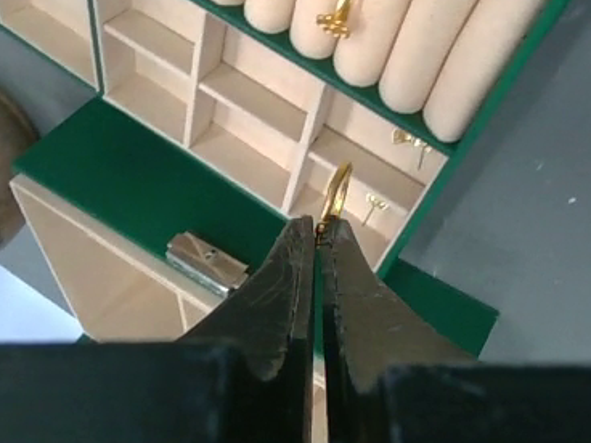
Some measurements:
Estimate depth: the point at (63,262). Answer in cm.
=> around 37.6 cm
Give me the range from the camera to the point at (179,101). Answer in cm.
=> around 28.1 cm
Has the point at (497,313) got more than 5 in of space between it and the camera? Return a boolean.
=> true
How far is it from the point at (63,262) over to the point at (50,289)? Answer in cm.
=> around 34.6 cm
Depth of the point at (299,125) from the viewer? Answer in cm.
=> around 23.7 cm
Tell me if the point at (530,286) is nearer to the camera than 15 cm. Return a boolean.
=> false
